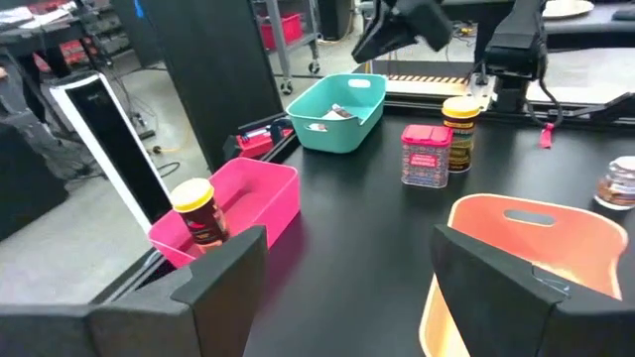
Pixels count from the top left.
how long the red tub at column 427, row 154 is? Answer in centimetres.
About 9.2 cm.
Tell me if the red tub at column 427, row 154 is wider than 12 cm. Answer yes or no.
No.
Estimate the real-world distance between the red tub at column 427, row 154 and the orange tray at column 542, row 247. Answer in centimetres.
About 18.1 cm.
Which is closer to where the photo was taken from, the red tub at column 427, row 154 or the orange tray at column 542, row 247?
The orange tray.
